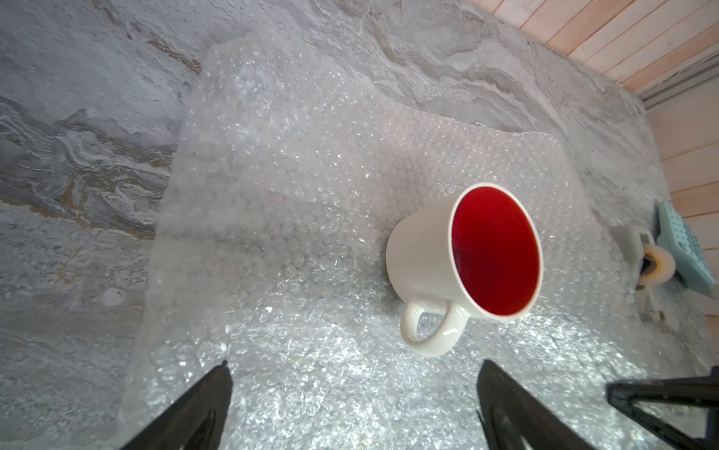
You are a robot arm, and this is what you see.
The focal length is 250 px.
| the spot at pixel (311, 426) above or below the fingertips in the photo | Below. |
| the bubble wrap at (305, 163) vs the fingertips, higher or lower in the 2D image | Higher. |
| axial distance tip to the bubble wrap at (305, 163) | 15 centimetres. |
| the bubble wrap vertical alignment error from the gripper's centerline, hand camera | Up: 4 centimetres. |
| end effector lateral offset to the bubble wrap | Left: 4 centimetres. |
